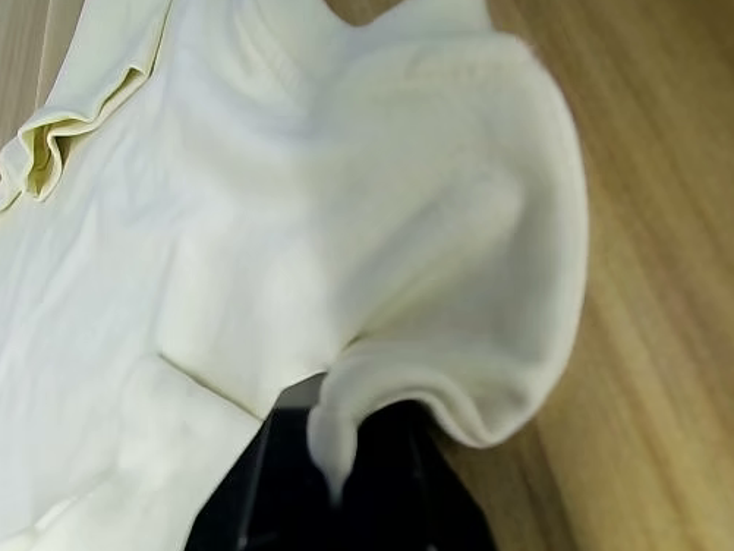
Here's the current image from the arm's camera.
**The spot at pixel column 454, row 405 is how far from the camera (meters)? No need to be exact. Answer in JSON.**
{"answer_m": 0.07}

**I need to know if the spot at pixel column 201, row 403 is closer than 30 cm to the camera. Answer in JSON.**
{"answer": true}

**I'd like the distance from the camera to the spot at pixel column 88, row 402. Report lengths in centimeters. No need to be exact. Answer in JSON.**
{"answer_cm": 15}

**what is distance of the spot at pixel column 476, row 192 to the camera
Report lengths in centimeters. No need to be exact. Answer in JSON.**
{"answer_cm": 8}

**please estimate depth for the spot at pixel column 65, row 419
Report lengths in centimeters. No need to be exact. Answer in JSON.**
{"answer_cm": 16}

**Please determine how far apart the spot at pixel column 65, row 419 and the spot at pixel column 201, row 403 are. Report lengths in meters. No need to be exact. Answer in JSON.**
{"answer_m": 0.09}

